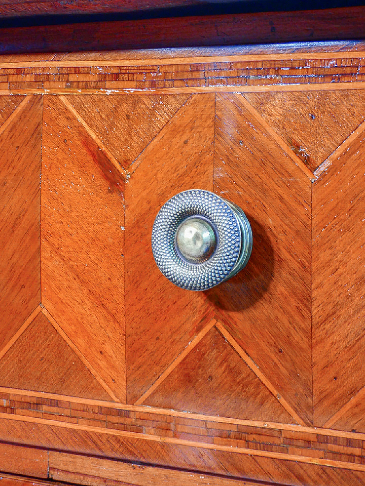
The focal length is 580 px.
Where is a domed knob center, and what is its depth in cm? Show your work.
Position in the image: (195, 239)
Edge pixels: (192, 216), (199, 263)
Apparent size = sqrt((199 - 192)^2 + (263 - 216)^2) = 48 px
Real size ≈ 1.4 cm
Depth = focal length * real size / apparent size = 580 * 1.4 / 48 = 16.9 cm
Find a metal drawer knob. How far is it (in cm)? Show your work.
Position in the image: (200, 239)
Edge pixels: (152, 239), (251, 239)
Apparent size = 251 - 152 = 99 px
Real size ≈ 3.0 cm
Depth = focal length * real size / apparent size = 580 * 3.0 / 99 = 17.6 cm
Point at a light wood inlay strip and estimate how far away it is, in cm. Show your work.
Position in the image: (258, 373)
Edge pixels: (216, 323), (304, 425)
Apparent size = sqrt((304 - 216)^2 + (425 - 323)^2) = 135 px
Real size ≈ 4.4 cm
Depth = focal length * real size / apparent size = 580 * 4.4 / 135 = 18.9 cm
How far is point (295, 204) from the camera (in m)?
0.182
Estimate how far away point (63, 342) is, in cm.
20.3
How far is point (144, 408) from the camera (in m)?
0.197
